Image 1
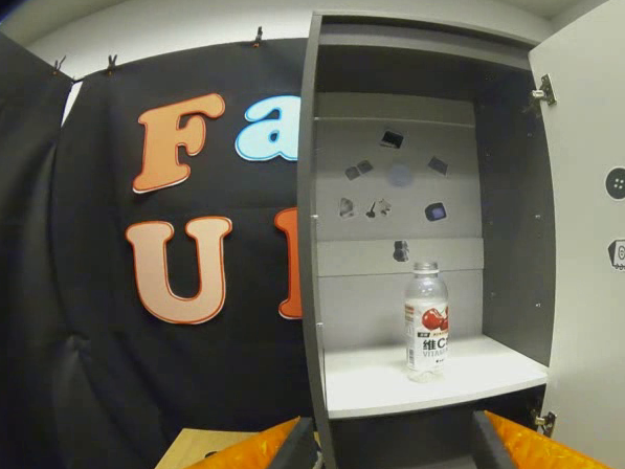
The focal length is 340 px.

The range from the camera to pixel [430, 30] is 42.0 cm.
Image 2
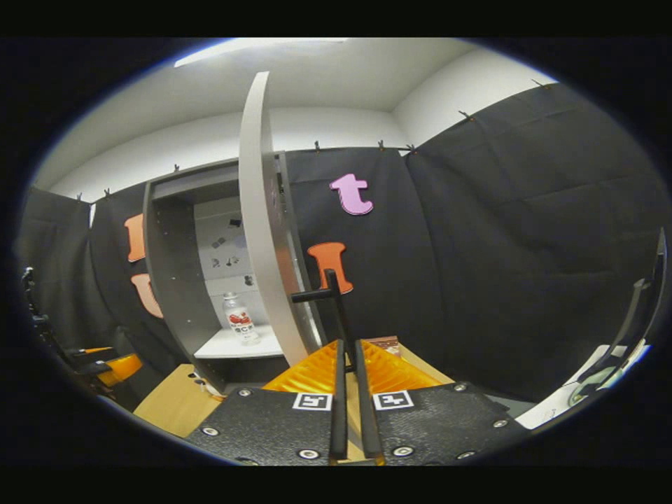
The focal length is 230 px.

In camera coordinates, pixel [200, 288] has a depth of 73.1 cm.
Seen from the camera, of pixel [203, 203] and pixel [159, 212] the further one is pixel [203, 203].
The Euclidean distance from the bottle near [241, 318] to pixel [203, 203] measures 56.3 cm.
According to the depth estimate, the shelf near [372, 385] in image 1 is 47.8 cm from the camera.
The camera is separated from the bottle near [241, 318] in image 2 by 62.6 cm.
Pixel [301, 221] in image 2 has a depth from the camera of 106.8 cm.
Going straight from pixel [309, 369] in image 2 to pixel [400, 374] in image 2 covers 4.4 cm.
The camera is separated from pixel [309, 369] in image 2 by 9.5 cm.
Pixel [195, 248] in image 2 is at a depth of 75.8 cm.
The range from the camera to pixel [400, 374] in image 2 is 8.4 cm.
